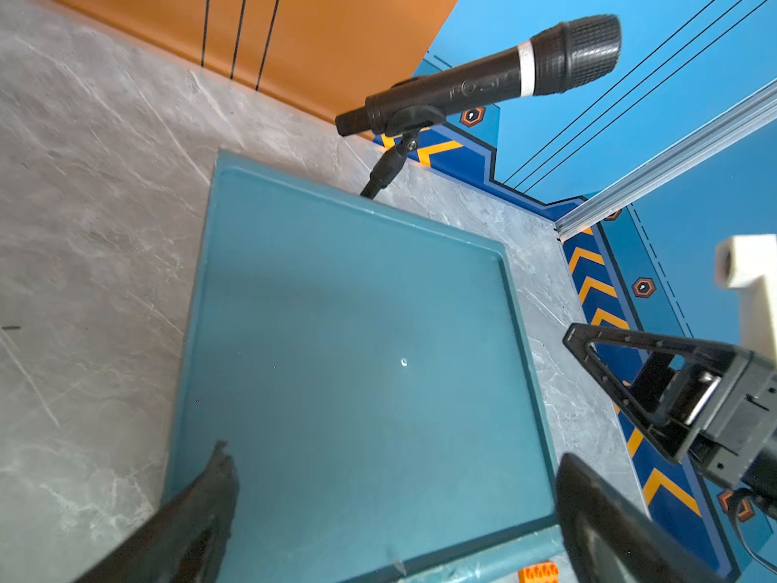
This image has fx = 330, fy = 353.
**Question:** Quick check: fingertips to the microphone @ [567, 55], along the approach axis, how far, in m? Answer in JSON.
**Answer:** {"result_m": 0.220}

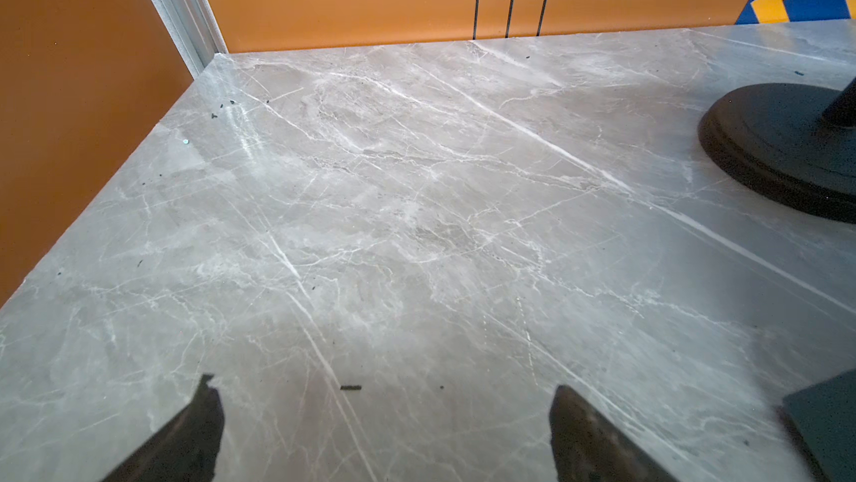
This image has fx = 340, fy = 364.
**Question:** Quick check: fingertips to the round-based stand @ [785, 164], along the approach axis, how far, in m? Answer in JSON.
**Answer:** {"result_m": 0.125}

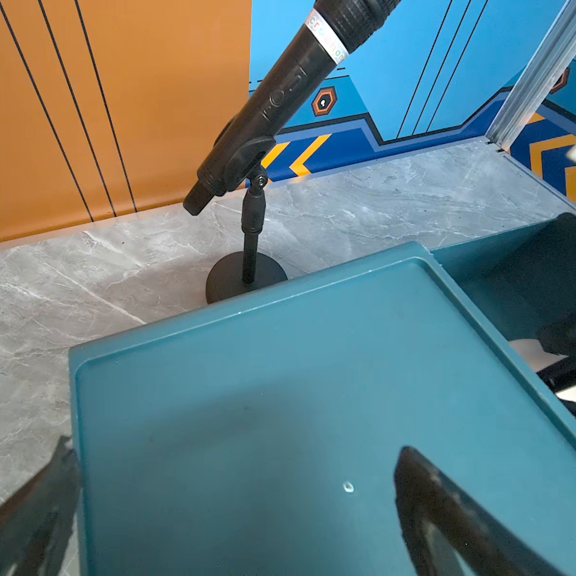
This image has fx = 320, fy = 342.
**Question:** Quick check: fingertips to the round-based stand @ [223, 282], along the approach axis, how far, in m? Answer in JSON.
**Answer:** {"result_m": 0.324}

